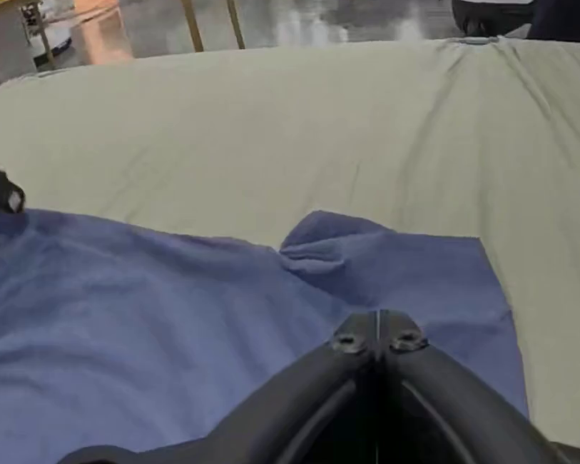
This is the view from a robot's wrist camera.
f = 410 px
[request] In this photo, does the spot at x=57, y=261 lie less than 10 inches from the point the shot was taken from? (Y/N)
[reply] N
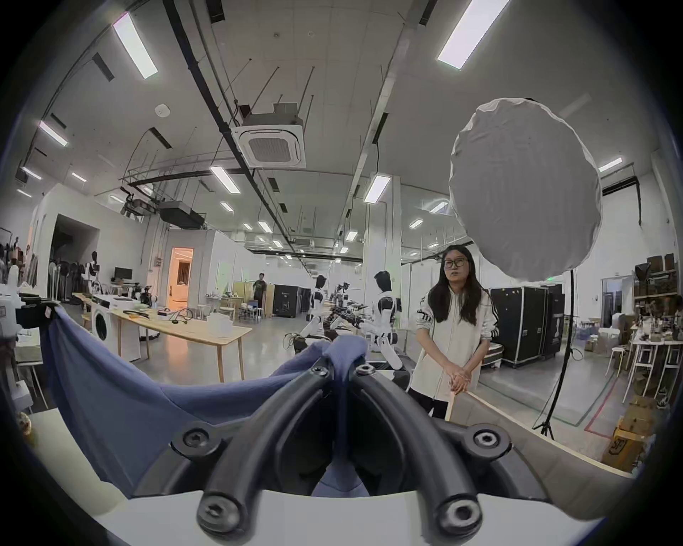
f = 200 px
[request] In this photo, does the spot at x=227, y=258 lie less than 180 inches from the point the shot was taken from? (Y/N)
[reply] N
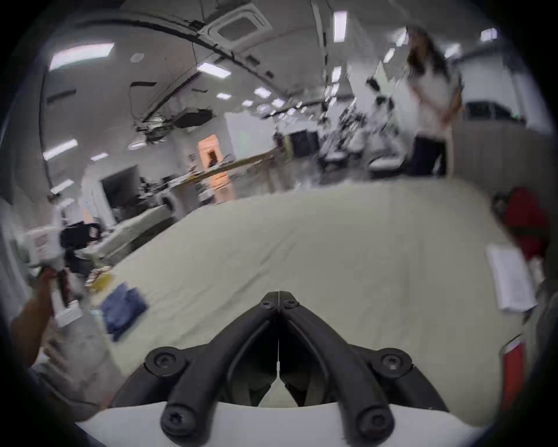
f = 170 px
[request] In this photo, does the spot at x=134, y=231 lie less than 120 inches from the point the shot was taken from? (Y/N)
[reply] Y
